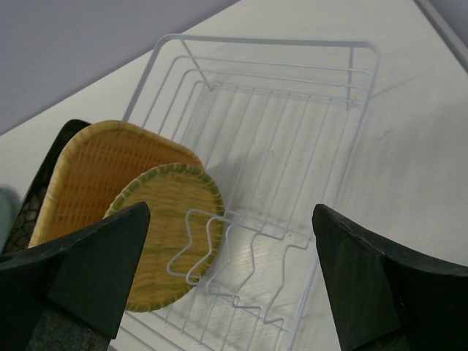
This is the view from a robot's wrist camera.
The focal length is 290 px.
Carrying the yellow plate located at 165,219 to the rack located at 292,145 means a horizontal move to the right in the frame.
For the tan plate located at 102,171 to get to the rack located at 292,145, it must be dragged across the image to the right.
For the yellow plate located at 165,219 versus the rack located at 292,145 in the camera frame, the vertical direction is down.
